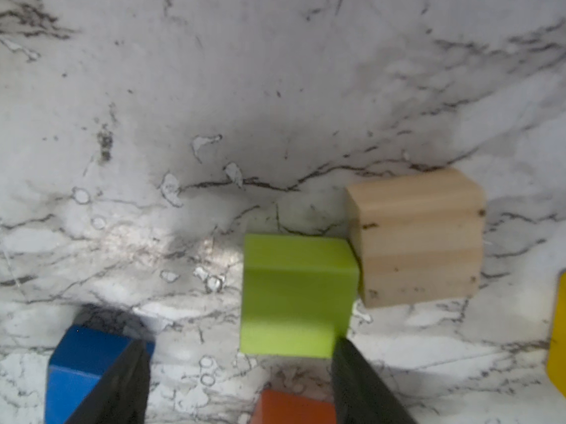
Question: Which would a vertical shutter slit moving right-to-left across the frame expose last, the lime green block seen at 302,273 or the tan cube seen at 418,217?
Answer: the lime green block

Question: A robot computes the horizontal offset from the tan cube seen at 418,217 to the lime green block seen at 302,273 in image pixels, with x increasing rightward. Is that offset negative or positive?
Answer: negative

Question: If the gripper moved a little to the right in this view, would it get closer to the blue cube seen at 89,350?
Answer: no

